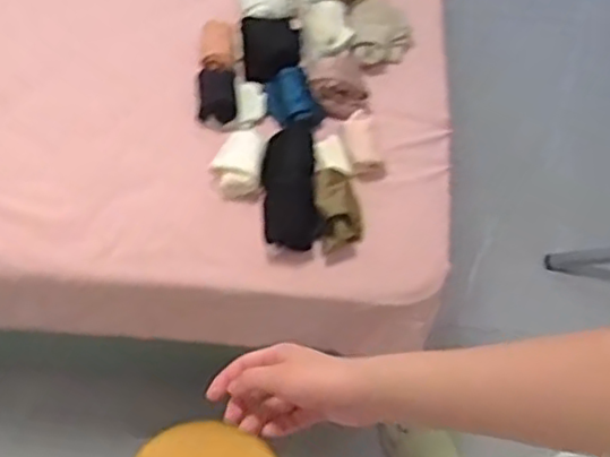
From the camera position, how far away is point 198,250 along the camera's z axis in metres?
0.917

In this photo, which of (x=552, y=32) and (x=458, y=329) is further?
(x=552, y=32)

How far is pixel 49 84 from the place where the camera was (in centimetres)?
98.5

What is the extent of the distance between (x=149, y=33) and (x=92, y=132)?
17.4 centimetres

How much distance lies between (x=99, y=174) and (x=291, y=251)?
0.269 m

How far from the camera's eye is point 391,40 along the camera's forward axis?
1011 mm

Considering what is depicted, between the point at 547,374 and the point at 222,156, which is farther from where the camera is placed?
the point at 222,156

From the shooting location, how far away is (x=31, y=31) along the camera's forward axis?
1033 mm

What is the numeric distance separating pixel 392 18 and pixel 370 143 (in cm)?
23.1

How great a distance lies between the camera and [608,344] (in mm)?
445

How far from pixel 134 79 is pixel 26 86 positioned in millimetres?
151

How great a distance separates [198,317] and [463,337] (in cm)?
70.5

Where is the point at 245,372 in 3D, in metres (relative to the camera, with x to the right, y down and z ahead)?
(-0.049, 0.113, 0.593)

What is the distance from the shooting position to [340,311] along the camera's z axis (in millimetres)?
932

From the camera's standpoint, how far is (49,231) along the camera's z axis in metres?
0.898

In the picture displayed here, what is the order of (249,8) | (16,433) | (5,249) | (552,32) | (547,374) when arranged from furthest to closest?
(552,32)
(16,433)
(249,8)
(5,249)
(547,374)

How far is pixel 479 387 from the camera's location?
481 millimetres

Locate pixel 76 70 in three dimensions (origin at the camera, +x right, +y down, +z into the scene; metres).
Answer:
(-0.321, -0.221, 0.997)

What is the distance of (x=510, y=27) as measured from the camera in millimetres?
1828

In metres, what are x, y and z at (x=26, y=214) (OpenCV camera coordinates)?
(-0.349, -0.018, 0.900)

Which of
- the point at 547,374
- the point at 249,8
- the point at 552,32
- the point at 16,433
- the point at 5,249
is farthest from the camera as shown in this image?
the point at 552,32

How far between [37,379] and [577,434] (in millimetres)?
1183

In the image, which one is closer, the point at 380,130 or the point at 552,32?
the point at 380,130
